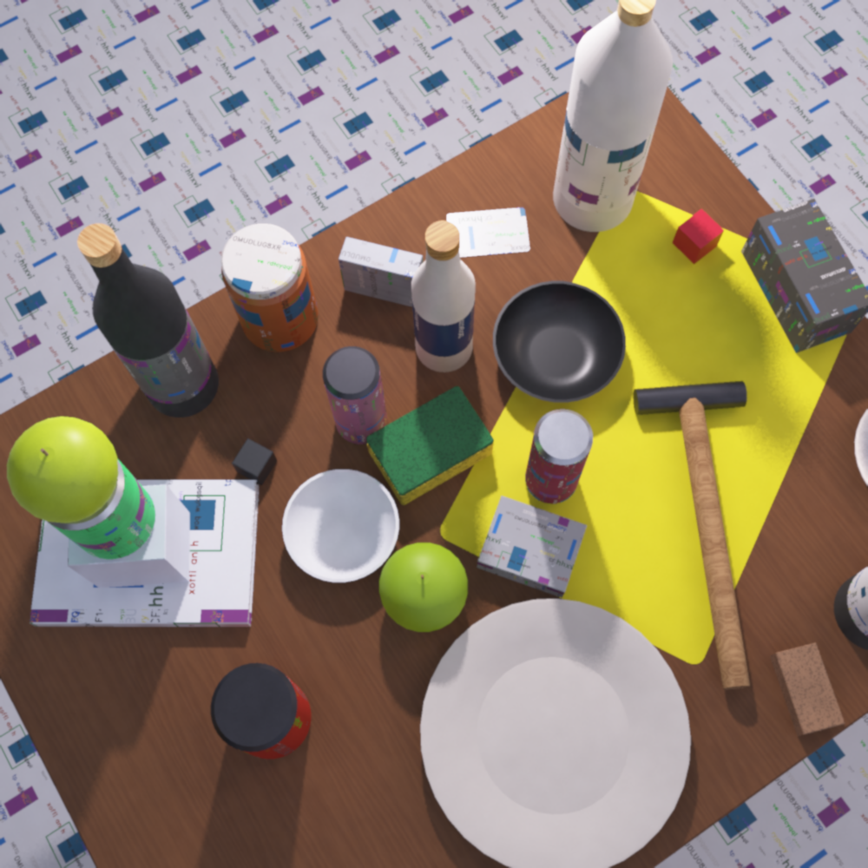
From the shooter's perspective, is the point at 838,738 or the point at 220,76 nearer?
the point at 838,738

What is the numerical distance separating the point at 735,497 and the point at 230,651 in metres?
0.519

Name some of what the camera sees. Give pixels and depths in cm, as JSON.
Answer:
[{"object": "card", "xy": [491, 232], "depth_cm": 122.0}, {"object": "jar", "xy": [270, 287], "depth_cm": 105.2}]

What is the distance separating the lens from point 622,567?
109.5 cm

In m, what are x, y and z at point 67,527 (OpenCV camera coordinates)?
(-0.291, 0.074, 0.887)

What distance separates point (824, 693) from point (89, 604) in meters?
0.695

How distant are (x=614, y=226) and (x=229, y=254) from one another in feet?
1.389

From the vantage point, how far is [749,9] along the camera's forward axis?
2.292 metres

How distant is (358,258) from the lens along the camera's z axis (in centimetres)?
113.5

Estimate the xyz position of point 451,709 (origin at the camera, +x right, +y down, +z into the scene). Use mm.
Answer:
(17, 256, 1040)

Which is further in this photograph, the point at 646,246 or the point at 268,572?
the point at 646,246

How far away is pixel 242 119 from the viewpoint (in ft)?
7.281

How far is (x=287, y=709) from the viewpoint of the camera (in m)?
0.947

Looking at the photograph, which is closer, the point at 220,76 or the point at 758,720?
the point at 758,720

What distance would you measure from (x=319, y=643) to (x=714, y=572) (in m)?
0.384

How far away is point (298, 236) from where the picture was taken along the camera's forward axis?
2130mm

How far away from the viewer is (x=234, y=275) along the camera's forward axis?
1.057 m

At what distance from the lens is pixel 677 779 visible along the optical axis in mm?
1008
